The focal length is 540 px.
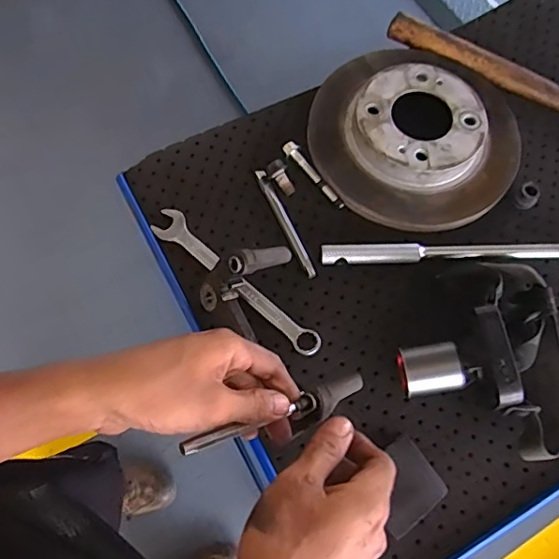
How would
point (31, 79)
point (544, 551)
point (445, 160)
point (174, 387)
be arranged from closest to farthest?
point (174, 387)
point (445, 160)
point (544, 551)
point (31, 79)

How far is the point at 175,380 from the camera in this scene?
0.341 meters

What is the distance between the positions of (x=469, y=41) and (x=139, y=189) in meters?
0.425

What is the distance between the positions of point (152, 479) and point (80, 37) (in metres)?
1.582

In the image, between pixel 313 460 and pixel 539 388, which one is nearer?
pixel 313 460

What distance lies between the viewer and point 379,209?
1.810 feet

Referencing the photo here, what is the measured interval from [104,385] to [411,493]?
275 millimetres

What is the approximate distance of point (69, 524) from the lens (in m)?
0.457

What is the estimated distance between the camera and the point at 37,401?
0.315 metres

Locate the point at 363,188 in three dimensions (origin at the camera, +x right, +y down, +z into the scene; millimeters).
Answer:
(87, -95, 557)

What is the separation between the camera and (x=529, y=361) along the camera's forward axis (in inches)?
19.01

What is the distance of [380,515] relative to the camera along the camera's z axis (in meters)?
0.333

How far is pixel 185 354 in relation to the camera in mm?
351

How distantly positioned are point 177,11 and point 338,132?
1.629 metres

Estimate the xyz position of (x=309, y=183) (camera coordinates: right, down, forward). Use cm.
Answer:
(3.2, -10.2, 57.0)

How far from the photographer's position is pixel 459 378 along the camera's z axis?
460 mm

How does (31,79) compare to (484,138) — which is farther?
(31,79)

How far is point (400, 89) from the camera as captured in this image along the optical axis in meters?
0.578

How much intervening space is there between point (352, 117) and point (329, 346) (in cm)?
25.0

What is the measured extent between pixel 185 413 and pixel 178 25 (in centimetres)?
190.4

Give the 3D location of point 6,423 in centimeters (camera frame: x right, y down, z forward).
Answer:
(-16.1, 8.5, 31.8)

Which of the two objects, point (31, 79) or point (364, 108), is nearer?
point (364, 108)

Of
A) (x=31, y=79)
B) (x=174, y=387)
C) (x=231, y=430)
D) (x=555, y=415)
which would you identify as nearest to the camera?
(x=174, y=387)
